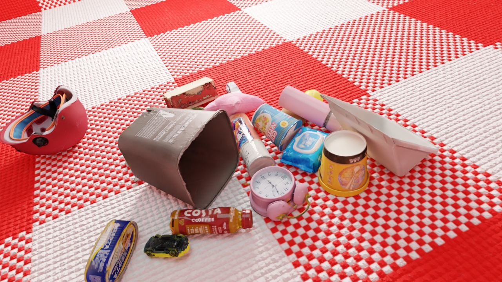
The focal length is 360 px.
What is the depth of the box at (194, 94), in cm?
117.9
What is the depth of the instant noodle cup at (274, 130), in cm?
95.8
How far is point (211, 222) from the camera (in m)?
0.753
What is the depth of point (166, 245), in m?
0.745
